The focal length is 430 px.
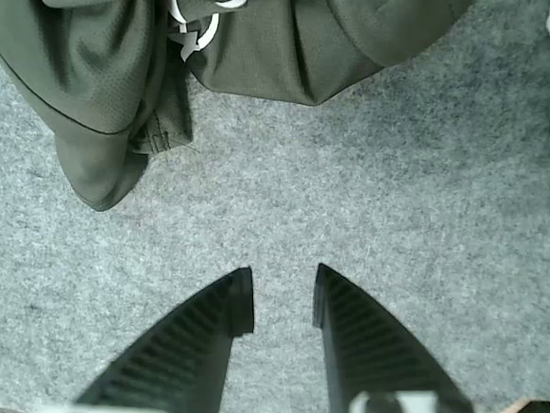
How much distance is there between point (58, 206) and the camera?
23.2 centimetres

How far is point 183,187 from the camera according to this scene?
0.224 m

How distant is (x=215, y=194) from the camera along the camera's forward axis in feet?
0.738

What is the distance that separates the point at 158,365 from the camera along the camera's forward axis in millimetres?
93

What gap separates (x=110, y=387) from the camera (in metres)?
0.087

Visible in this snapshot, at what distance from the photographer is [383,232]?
0.229 metres

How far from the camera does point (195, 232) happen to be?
23.4 cm

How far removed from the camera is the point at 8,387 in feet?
0.907

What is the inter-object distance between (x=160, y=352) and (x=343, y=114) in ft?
0.481

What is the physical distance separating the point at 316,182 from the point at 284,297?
71 millimetres

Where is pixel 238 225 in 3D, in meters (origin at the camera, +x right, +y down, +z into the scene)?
(-0.020, 0.010, 0.231)

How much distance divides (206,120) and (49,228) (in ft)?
0.357

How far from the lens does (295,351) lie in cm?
26.0

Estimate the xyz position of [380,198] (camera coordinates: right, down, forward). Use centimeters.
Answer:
(5.4, -0.4, 22.2)

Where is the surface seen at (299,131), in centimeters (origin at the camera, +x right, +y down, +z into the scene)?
(1.2, -3.7, 21.1)
